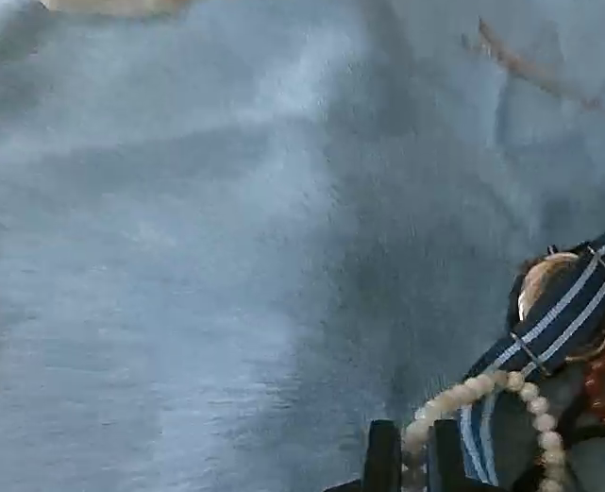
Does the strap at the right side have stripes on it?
Yes, it does
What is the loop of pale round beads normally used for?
Wearing as jewelry
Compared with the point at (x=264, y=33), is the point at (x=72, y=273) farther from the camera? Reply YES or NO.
NO
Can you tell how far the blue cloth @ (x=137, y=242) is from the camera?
6.7 inches
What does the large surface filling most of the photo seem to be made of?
It seems to be made of fabric.
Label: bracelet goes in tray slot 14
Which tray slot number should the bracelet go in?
The bracelet should go in tray slot 14.
